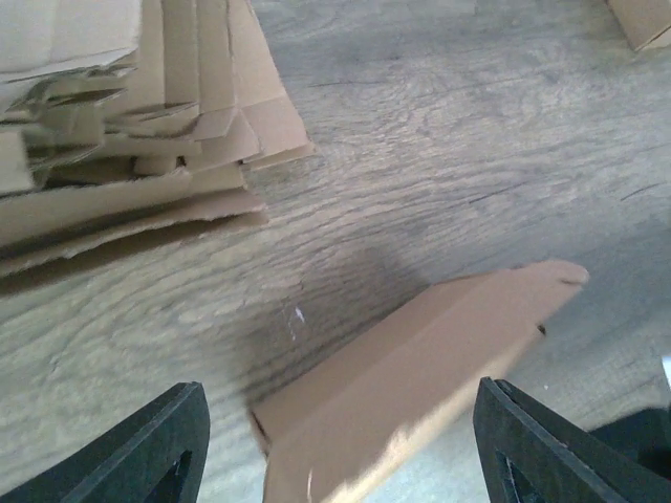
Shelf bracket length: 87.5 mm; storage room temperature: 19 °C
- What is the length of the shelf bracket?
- 87.5 mm
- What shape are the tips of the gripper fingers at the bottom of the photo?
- They are blunt and roughly rectangular, with ridges along their sides.
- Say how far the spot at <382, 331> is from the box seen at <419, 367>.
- 79 mm.
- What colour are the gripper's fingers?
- Black
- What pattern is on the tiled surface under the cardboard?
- It isn't tiled; it has a wood grain look.
